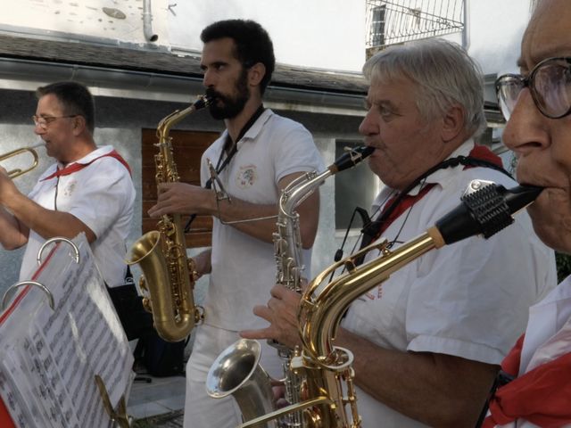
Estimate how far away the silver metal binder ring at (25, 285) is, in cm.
147.9
